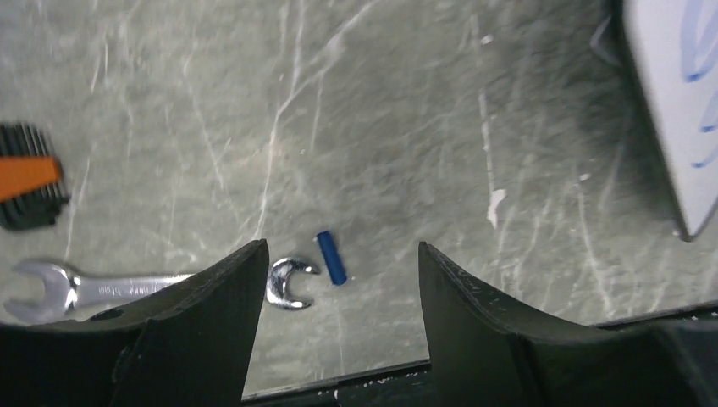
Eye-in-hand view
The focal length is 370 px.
Operator: How far does the surface at 273,220 lie from the point of view of this shot? Answer in m.
Robot: Roughly 0.285 meters
Operator: How far does the surface at 53,135 lie from the point of view of this shot? Answer in m.
Robot: Roughly 0.261 meters
Operator: From where the camera stands, is the surface at 364,248 or the surface at 479,319 closer?
Robot: The surface at 479,319
